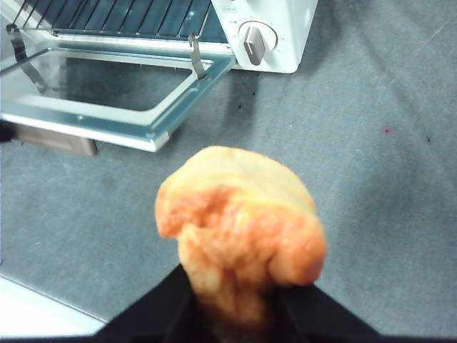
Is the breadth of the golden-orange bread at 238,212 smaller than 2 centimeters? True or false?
false
